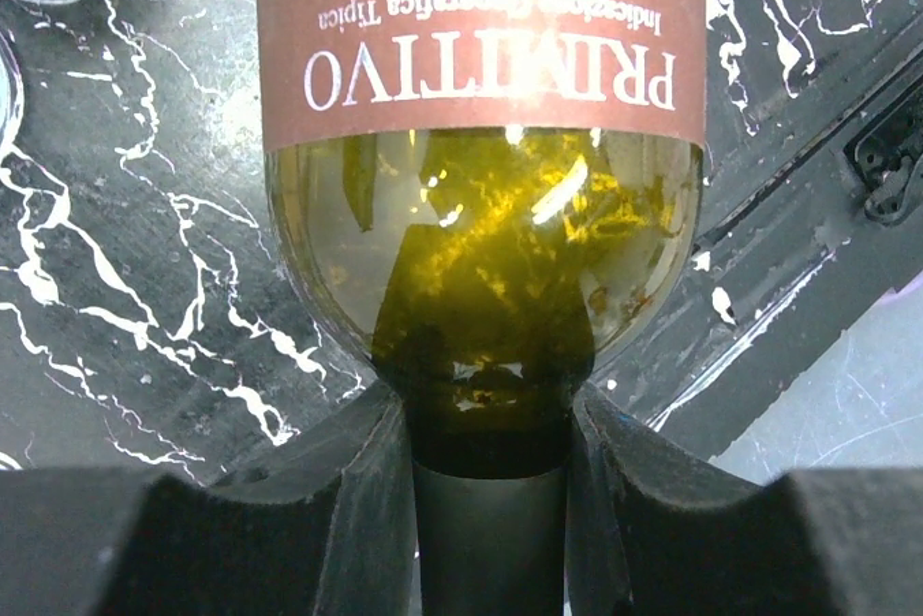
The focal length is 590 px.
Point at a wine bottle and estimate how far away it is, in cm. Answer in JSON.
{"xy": [485, 84], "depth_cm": 7.9}
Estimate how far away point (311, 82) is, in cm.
8.5
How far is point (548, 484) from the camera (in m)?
0.105
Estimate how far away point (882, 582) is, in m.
0.030
